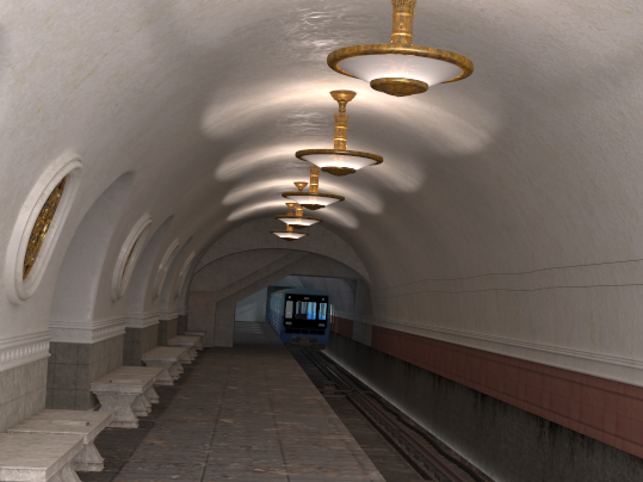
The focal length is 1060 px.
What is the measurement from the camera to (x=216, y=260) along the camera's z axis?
31998 millimetres

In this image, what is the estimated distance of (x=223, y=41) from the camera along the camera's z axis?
28.5 feet

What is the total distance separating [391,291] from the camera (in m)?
27.4

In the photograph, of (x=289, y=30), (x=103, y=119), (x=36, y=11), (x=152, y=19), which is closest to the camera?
(x=36, y=11)

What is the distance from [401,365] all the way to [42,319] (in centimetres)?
1765

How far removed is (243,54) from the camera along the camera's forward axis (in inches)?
373

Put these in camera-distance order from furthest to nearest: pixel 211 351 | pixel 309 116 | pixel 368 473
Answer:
pixel 211 351 → pixel 309 116 → pixel 368 473

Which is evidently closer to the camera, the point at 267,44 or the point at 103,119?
the point at 103,119

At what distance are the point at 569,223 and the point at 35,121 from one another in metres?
6.46

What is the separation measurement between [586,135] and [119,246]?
635 centimetres

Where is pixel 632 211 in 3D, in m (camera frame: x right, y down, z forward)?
(2.84, -0.27, 9.52)

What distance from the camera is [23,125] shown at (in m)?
6.61

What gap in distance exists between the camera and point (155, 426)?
1279 cm

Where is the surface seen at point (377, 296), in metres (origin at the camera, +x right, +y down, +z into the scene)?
(1.63, 1.61, 30.62)

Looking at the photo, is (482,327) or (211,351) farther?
(211,351)

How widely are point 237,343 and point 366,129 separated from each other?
22898 mm

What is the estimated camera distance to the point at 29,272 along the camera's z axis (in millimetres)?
8436

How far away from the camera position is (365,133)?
14.7 meters

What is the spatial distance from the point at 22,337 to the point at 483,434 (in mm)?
9966

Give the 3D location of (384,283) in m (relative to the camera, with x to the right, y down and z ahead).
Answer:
(1.71, 1.14, 28.41)

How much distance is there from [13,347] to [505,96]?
502cm

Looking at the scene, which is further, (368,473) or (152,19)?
(368,473)

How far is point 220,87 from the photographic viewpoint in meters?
10.4
